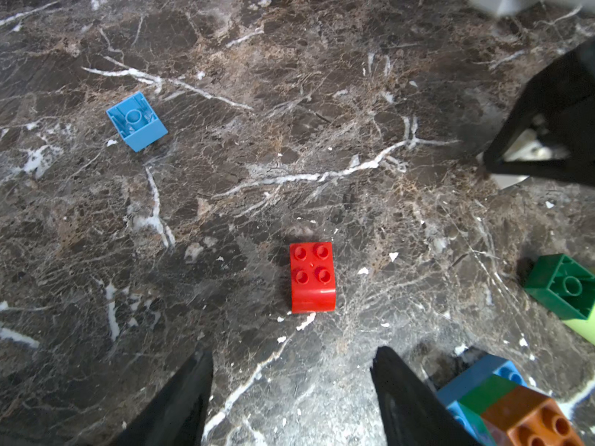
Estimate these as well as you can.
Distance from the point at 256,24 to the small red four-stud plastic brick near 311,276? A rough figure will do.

10 inches

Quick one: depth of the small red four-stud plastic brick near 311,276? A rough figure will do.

7 inches

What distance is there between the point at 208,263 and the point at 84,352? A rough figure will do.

4 inches

